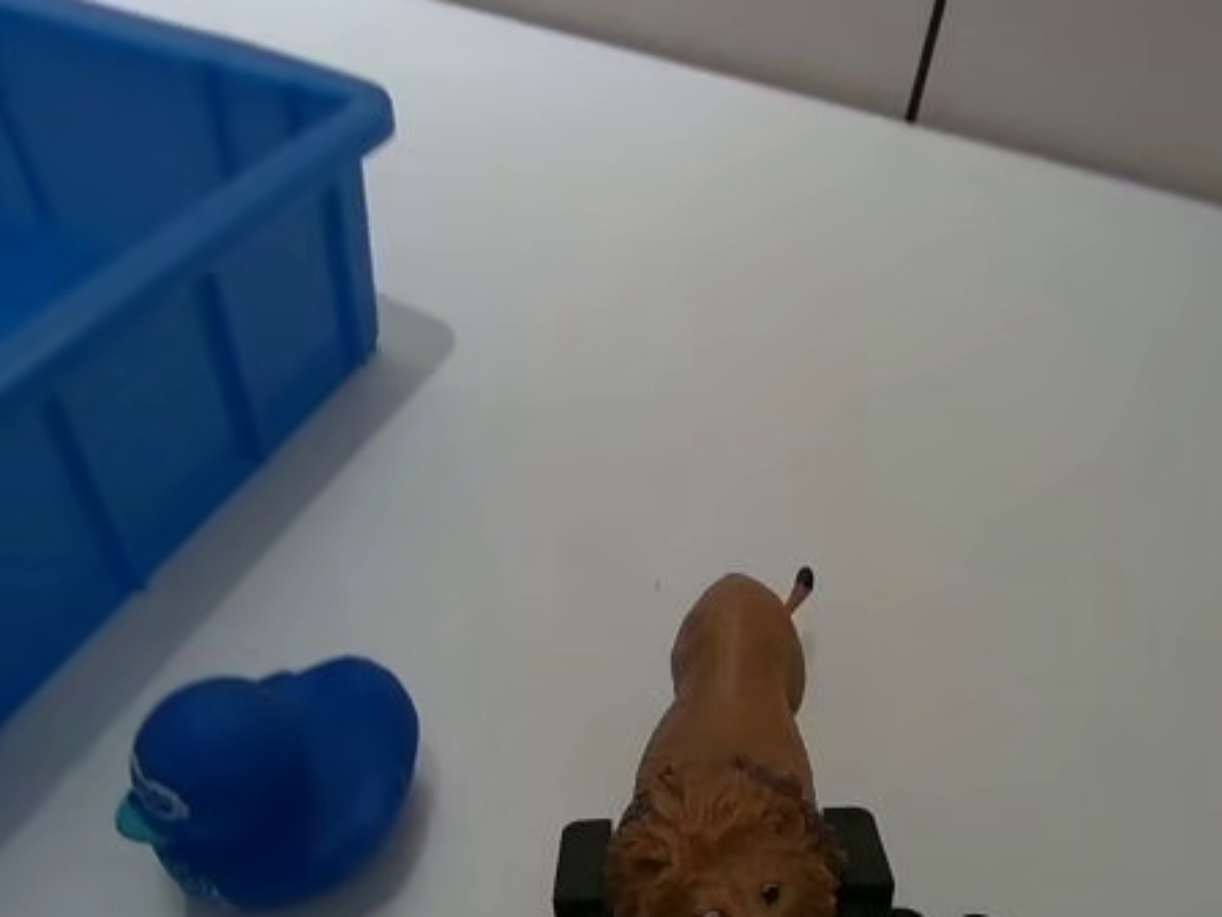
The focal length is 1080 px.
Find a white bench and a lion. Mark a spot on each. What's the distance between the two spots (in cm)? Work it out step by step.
White bench: pixel (1127, 470), depth ≈ 30.7 cm
Lion: pixel (737, 740), depth ≈ 16.4 cm
Difference in the image plane ≈ 13.1 cm
Depth difference = 30.7 - 16.4 = 14.3 cm
Total distance = √(difference in the image plane² + depth difference²) = √(13.1² + 14.3²) = 19.4 cm
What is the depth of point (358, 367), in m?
0.307
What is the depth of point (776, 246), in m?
0.373
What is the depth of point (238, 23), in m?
0.451
